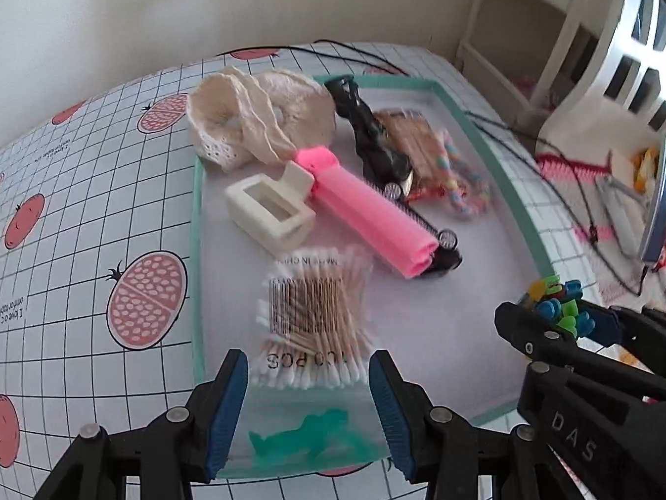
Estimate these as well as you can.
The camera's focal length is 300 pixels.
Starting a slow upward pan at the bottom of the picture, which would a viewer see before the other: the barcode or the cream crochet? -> The barcode.
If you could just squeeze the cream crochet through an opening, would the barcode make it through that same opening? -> Yes.
